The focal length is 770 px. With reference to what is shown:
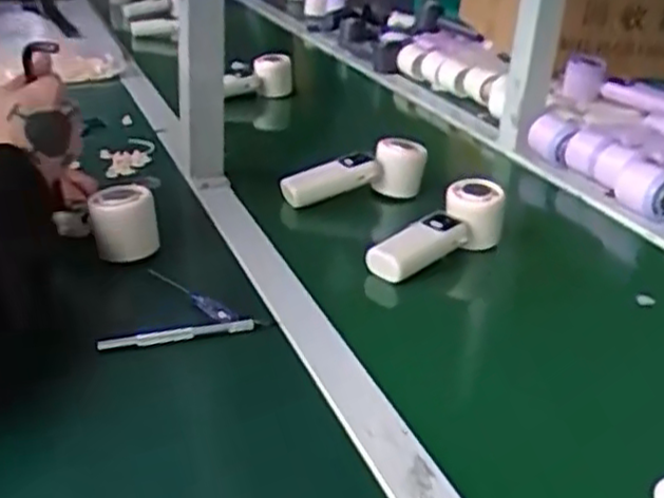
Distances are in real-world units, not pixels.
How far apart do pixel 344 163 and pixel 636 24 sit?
61.9 centimetres

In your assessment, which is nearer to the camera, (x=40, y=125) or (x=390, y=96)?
(x=40, y=125)

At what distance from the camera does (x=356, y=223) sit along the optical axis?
2.980 feet

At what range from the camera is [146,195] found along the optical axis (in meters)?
0.68

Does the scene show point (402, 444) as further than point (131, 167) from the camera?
No

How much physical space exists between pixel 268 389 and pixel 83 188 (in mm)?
298

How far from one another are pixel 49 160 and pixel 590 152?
0.63 m

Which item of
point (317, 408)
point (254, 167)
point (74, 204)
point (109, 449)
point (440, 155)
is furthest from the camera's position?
point (440, 155)

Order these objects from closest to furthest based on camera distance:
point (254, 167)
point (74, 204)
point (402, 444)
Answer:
point (402, 444) → point (74, 204) → point (254, 167)

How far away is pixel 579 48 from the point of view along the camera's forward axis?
3.917 ft

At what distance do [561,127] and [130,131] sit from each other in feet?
1.86

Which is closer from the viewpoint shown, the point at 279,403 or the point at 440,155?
the point at 279,403

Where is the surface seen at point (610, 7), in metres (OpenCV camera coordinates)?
(0.423, -0.366, 1.166)

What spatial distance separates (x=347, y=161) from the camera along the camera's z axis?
2.782 ft

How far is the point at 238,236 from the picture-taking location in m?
1.00

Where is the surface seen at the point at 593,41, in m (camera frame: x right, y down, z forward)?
(0.408, -0.323, 1.197)

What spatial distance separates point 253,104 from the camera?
1312mm

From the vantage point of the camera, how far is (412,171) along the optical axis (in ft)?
2.87

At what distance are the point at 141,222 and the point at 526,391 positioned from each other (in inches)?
32.53

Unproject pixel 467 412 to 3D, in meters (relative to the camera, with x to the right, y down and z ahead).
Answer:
(0.231, 0.279, 1.314)

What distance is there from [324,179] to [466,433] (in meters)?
0.65

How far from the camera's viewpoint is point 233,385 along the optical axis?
2.014 feet

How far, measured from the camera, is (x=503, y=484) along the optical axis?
1341 millimetres
